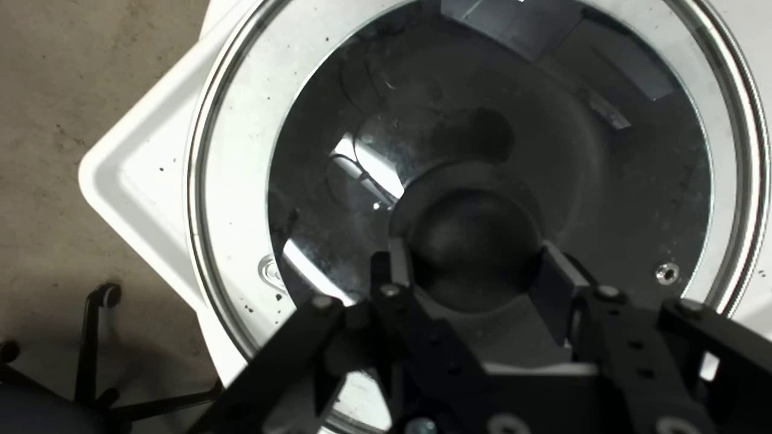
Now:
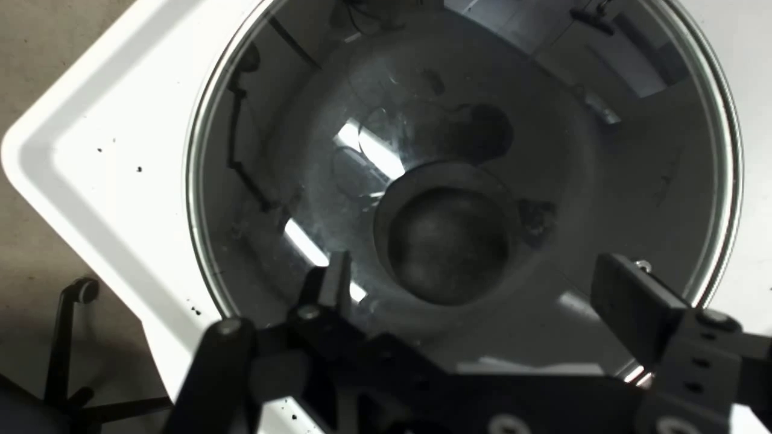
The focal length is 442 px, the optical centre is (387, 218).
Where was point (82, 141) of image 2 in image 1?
[146, 162]
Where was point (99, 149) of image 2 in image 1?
[161, 169]
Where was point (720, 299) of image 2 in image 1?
hidden
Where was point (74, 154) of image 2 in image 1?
[139, 173]
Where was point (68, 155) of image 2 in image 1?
[133, 174]
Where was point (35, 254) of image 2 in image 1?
[58, 262]
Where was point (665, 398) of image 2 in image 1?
on the gripper
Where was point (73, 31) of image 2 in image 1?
[89, 46]
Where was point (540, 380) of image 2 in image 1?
on the gripper
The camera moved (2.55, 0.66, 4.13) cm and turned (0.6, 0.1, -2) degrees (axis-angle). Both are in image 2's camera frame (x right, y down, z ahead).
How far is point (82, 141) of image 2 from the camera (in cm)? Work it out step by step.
Same point in image 1: (146, 162)
Lens distortion: small
Without the rotation = (146, 162) rotated by (-0.6, -0.1, 2) degrees = (147, 158)
Parallax in x = 147 - 82 = 65 px
Pixels from centre = 147 - 387 = -240 px
Depth = (focal length * move right - pixels from centre * move ahead) / parallax = (442 * 2.55 - (-240) * 4.13) / 65 = (1127.1 - (-991.2)) / 65 = 2118.3 / 65 = 32.6 cm
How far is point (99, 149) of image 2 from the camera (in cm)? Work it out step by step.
Same point in image 1: (161, 169)
Lens distortion: small
Without the rotation = (161, 169) rotated by (-0.6, -0.1, 2) degrees = (162, 166)
Parallax in x = 162 - 99 = 63 px
Pixels from centre = 162 - 387 = -225 px
Depth = (focal length * move right - pixels from centre * move ahead) / parallax = (442 * 2.55 - (-225) * 4.13) / 63 = (1127.1 - (-929.25)) / 63 = 2056.35 / 63 = 32.6 cm
